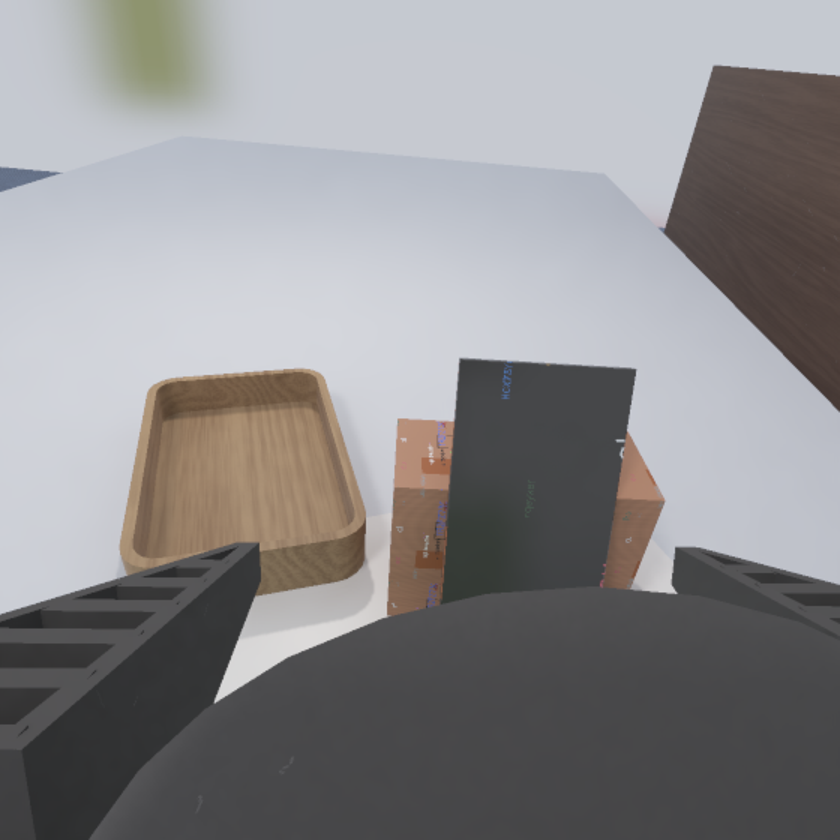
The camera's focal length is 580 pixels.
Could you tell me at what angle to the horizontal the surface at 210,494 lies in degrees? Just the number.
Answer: 0
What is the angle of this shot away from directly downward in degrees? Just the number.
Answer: 57
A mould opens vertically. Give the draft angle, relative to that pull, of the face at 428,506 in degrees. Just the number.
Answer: 0
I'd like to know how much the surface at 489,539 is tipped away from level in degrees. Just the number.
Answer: 71
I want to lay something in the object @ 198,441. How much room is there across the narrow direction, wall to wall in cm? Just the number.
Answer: 11.3
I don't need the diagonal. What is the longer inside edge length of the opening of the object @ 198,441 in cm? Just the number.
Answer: 17.7
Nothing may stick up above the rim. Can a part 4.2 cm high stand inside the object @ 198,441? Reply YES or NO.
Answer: NO.
